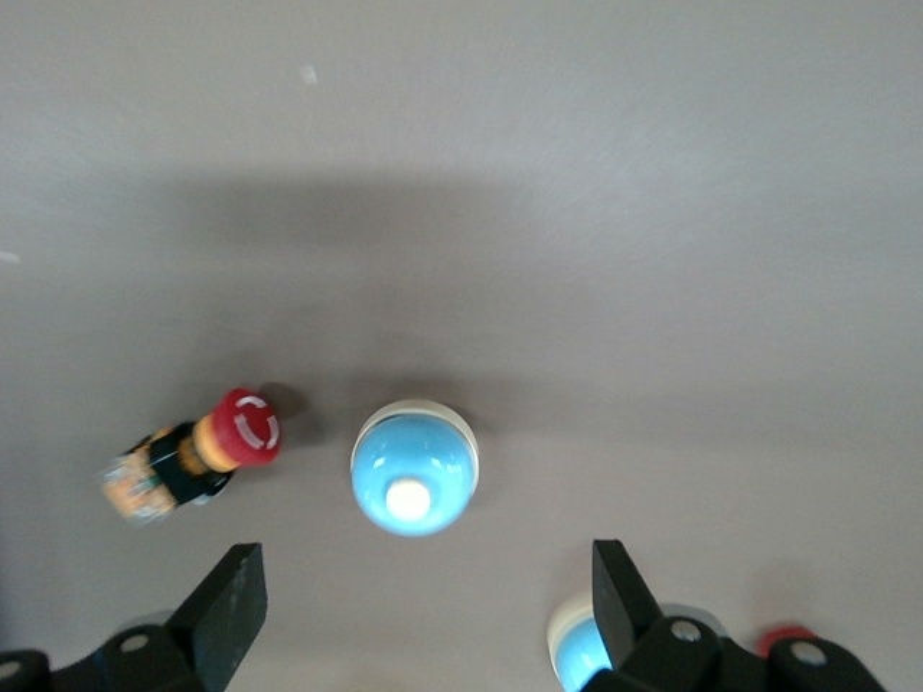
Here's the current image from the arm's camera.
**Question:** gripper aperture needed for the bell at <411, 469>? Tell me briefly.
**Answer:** Close to 6.2 centimetres.

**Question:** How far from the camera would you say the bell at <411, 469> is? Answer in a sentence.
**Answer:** The camera is 25.4 centimetres from the bell at <411, 469>.

